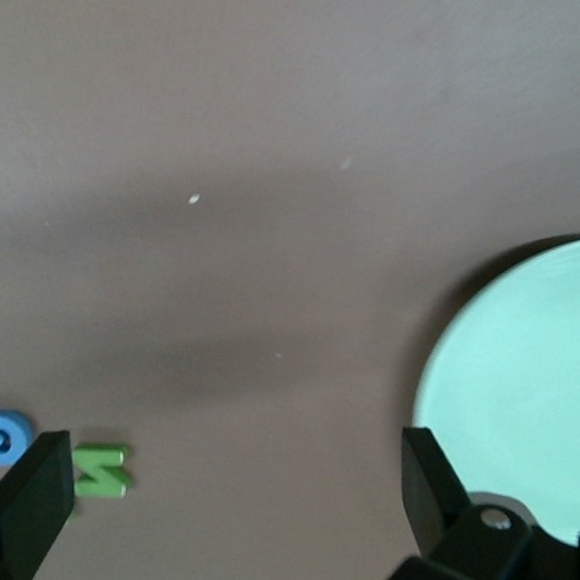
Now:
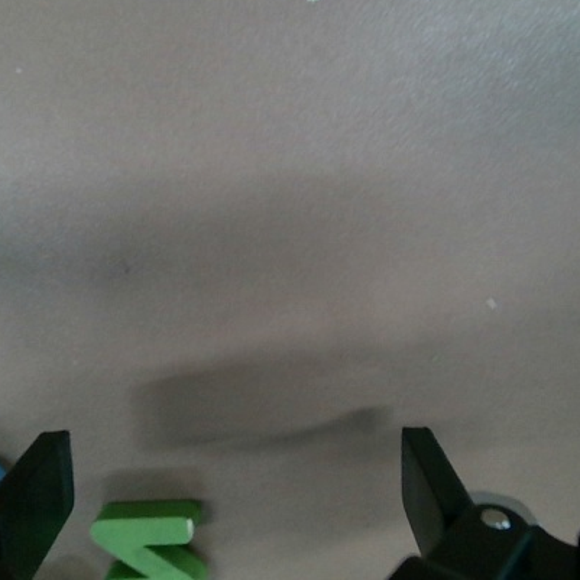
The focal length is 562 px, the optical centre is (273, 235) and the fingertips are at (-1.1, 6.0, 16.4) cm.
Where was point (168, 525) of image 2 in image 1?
[110, 456]
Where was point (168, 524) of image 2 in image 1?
[110, 455]
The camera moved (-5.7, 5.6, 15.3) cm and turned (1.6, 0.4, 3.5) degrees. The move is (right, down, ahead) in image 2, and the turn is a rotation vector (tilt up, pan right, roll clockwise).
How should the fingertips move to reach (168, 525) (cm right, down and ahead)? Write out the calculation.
In image 1: (110, 456)
Lens distortion: small
With the camera's turn undone = (110, 456) rotated by (-1.6, -0.4, -3.5) degrees = (118, 485)
Disparity in x = 118 - 168 = -50 px
Pixels from centre = 118 - 273 = -155 px
Depth = (focal length × move right - pixels from centre × move ahead) / disparity = (562 × (-5.7) - (-155) × 15.3) / (-50) = (-3203.4 - (-2371.5)) / (-50) = -831.9 / (-50) = 16.6 cm
Right of the camera = (x - centre x) × depth / focal length = (168 - 273) × 16.6 / 562 = -3.1 cm
Down from the camera = (y - centre y) × depth / focal length = (525 - 235) × 16.6 / 562 = 8.6 cm
Offset = (right, down, depth) - fingertips = (-3.1, 8.6, 16.6) - (-1.1, 6.0, 16.4) = (-2.0, 2.6, 0.2) cm
Would the fingertips close on that exact spot? no
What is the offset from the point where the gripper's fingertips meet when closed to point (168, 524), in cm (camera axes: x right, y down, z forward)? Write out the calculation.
In image 1: (110, 455)
Lens distortion: small
With the camera's turn undone = (110, 455) rotated by (-1.6, -0.4, -3.5) degrees = (118, 484)
Disparity in x = 118 - 168 = -50 px
Pixels from centre = 118 - 273 = -155 px
Depth = (focal length × move right - pixels from centre × move ahead) / disparity = (562 × (-5.7) - (-155) × 15.3) / (-50) = (-3203.4 - (-2371.5)) / (-50) = -831.9 / (-50) = 16.6 cm
Right of the camera = (x - centre x) × depth / focal length = (168 - 273) × 16.6 / 562 = -3.1 cm
Down from the camera = (y - centre y) × depth / focal length = (524 - 235) × 16.6 / 562 = 8.5 cm
Offset = (right, down, depth) - fingertips = (-3.1, 8.5, 16.6) - (-1.1, 6.0, 16.4) = (-2.0, 2.5, 0.2) cm
Would the fingertips close on that exact spot? no
